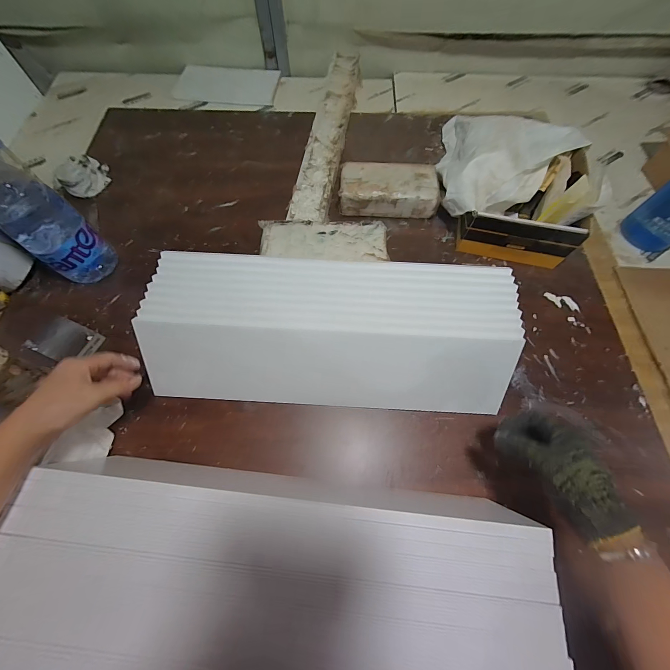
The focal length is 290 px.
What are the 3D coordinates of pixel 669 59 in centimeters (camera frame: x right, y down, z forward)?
(101.5, -83.7, 89.1)

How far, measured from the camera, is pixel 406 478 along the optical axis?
45.5 centimetres

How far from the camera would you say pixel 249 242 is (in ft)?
2.105

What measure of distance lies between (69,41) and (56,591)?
57.89 inches

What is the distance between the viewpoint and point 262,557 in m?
0.300

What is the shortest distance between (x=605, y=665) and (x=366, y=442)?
400 mm

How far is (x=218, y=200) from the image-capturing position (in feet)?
2.258

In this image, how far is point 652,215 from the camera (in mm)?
619

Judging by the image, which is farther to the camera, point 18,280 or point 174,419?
point 18,280

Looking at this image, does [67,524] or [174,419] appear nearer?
[67,524]

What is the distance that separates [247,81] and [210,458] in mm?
1217

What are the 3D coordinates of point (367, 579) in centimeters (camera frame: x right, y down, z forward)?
(3.4, 24.8, 29.8)

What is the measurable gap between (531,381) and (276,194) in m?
0.668

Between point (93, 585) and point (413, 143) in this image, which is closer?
point (93, 585)

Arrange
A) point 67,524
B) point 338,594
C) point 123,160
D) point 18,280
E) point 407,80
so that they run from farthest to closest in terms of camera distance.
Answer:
point 407,80 > point 123,160 > point 18,280 > point 67,524 > point 338,594

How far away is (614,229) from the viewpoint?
0.684 m

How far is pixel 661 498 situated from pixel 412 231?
615mm

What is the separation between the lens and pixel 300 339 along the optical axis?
502 millimetres

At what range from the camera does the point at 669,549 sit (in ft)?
1.379

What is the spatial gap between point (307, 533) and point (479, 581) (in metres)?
0.184

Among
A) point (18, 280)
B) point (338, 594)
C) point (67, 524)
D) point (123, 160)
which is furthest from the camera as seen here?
point (123, 160)

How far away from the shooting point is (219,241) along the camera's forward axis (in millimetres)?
641

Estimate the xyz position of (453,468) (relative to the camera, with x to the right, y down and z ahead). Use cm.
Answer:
(18.6, 20.8, 45.8)
